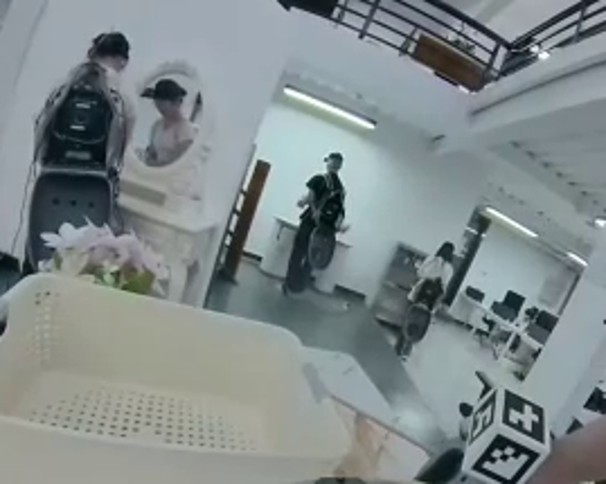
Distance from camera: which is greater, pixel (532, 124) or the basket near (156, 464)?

pixel (532, 124)

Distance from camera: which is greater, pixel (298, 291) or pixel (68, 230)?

pixel (298, 291)

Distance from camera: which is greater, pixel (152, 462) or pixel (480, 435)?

pixel (480, 435)

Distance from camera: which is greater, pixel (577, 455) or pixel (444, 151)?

pixel (444, 151)

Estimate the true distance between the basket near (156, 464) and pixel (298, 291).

~3698 mm

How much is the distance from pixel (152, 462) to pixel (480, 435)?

~304 mm

